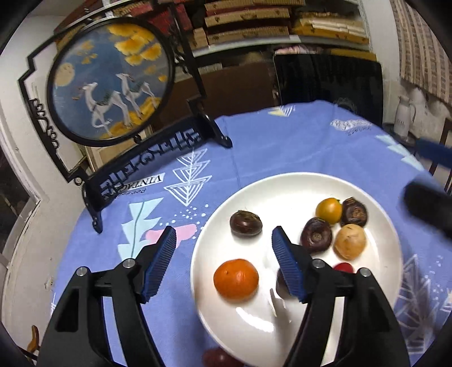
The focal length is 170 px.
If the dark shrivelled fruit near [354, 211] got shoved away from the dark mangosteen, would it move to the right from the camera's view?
Yes

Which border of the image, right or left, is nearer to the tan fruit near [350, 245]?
Right

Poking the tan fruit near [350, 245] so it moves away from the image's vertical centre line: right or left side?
Left

